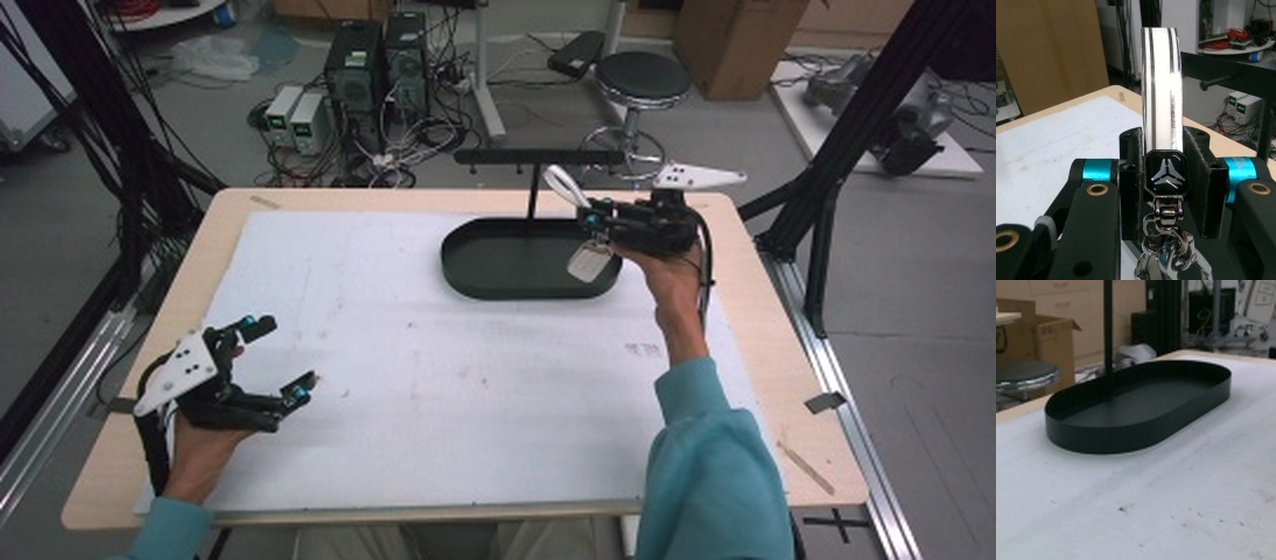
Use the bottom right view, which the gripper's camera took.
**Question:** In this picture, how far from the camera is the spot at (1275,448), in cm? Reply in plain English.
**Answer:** In camera coordinates, the spot at (1275,448) has a depth of 37.6 cm.

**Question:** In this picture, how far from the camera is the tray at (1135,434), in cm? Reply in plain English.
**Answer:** In camera coordinates, the tray at (1135,434) has a depth of 37.2 cm.

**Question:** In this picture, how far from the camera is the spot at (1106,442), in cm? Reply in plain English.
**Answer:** In camera coordinates, the spot at (1106,442) has a depth of 36.9 cm.

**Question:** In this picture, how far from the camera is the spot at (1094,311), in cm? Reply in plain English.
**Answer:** In camera coordinates, the spot at (1094,311) has a depth of 305.6 cm.

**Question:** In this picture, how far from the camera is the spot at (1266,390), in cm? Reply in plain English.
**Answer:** In camera coordinates, the spot at (1266,390) has a depth of 54.6 cm.

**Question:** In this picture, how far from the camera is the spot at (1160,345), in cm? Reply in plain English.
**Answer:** In camera coordinates, the spot at (1160,345) has a depth of 285.3 cm.

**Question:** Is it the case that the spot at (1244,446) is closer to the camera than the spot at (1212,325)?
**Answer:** Yep.

